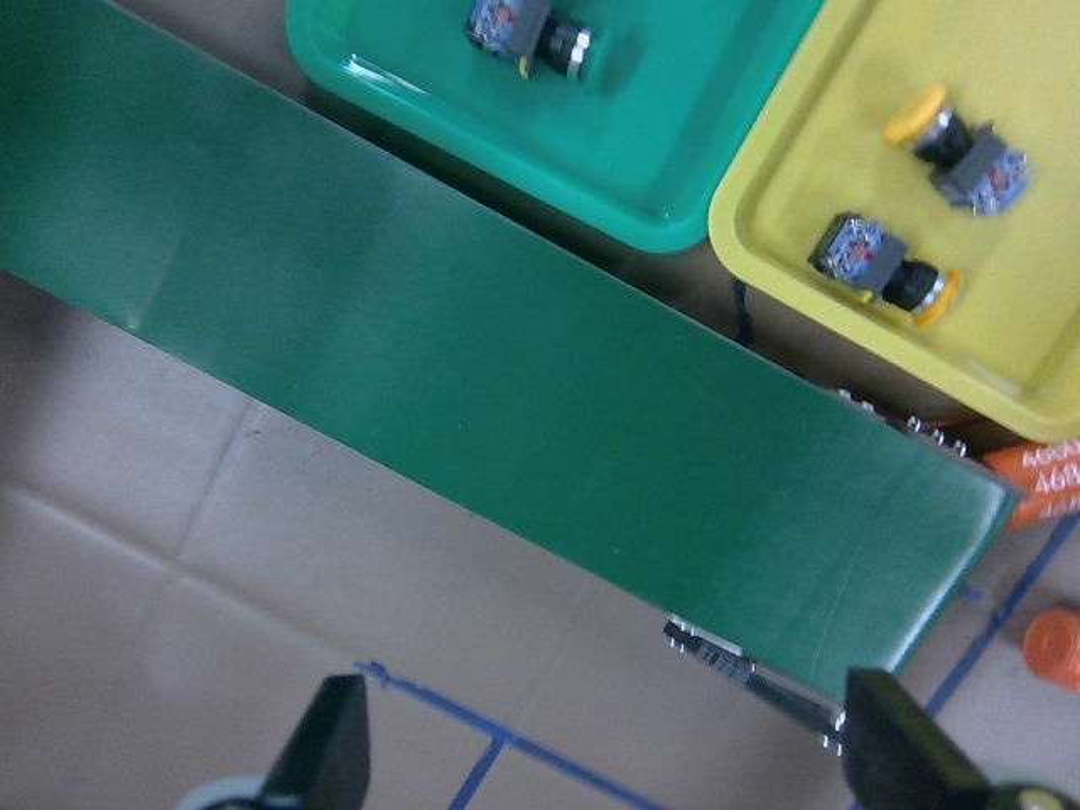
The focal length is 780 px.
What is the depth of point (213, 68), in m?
0.385
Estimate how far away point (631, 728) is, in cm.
52.4
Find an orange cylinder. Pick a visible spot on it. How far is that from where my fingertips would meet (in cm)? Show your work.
Where the fingertips would meet: pixel (602, 693), depth ≈ 16.0 cm
Orange cylinder: pixel (1052, 640), depth ≈ 48.0 cm
Ahead = object depth - fingertip depth = 48.0 - 16.0 = 32.0 cm
Right of the fingertips ≈ 30.0 cm
Down from the fingertips ≈ 8.9 cm
Straight-line distance = sqrt(ahead^2 + right^2 + down^2) = sqrt(32.0^2 + 30.0^2 + 8.9^2) = 44.8 cm
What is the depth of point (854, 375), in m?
0.475
